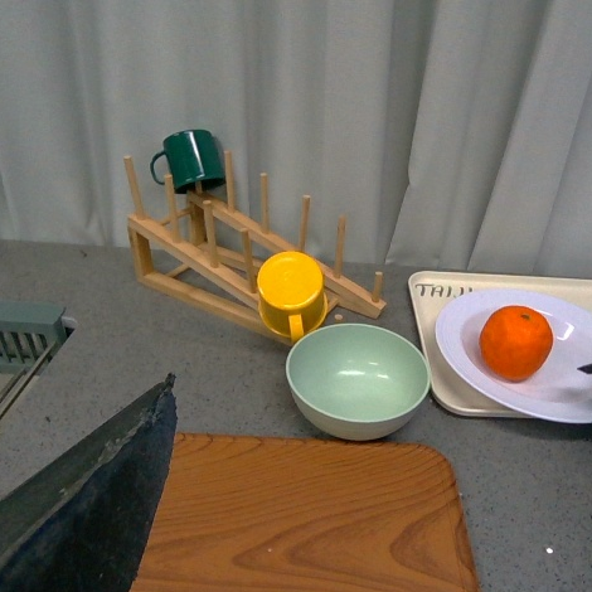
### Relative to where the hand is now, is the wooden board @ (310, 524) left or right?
left

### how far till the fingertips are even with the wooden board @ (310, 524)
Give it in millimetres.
175

